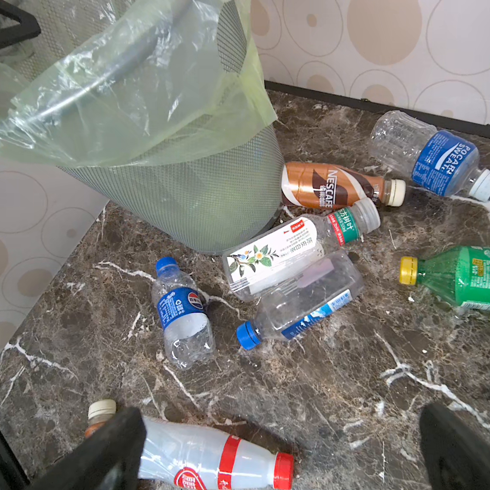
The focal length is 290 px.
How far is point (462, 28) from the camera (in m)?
0.350
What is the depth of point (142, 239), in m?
0.513
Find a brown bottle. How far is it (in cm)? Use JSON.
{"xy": [317, 185], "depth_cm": 38.0}
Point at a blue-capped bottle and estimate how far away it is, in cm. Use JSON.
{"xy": [177, 300], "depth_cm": 37.7}
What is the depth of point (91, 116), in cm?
19.3
